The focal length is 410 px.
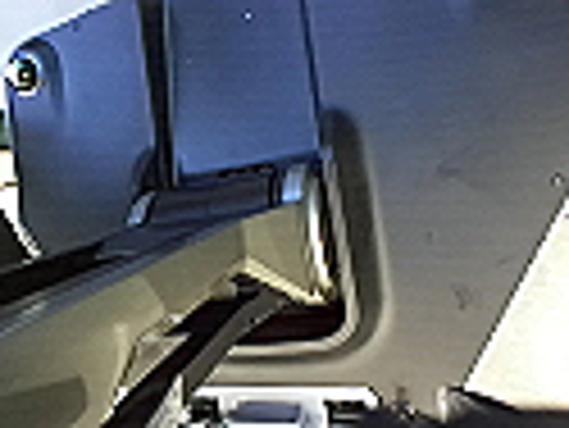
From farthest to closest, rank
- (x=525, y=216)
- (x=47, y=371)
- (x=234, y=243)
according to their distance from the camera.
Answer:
(x=525, y=216) > (x=234, y=243) > (x=47, y=371)

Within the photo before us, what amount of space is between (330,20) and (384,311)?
11.19 inches

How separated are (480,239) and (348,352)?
0.16 meters

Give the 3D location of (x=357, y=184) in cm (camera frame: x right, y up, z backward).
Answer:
(6.7, 2.8, -38.9)

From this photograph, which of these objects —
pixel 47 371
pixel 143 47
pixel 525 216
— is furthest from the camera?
pixel 143 47

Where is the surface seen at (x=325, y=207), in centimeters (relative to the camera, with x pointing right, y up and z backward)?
(3.6, 0.6, -36.8)

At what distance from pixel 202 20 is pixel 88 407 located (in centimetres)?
45.6

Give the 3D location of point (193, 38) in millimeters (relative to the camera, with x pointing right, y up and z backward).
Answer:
(-109, 210, -488)

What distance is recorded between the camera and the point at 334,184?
1.231 feet

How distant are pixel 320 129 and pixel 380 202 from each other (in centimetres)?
8.9

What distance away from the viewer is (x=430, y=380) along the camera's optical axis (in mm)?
383

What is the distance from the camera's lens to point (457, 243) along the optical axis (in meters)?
0.38

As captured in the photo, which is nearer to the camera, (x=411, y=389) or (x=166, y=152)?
(x=411, y=389)

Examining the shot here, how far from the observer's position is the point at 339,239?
37.2 centimetres

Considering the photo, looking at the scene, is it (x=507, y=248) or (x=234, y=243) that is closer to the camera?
(x=234, y=243)

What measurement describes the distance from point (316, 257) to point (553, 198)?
207 millimetres

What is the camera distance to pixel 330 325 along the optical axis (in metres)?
0.39

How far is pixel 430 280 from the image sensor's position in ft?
1.25

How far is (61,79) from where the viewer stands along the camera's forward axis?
1.682 ft

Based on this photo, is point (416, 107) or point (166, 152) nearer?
point (416, 107)

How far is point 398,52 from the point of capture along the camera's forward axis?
38.8 centimetres

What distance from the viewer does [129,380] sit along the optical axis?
0.16 m

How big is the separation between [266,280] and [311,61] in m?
0.24
